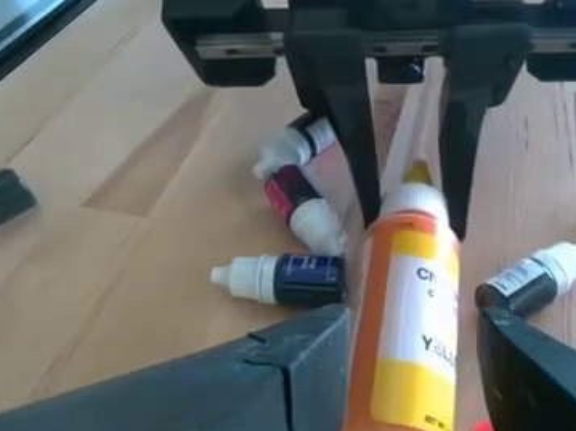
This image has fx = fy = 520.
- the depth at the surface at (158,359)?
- 18.4 centimeters
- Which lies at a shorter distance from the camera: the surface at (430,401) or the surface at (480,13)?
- The surface at (430,401)
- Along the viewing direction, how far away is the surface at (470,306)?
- 18.1 centimeters
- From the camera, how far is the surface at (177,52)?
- 33.0 centimeters
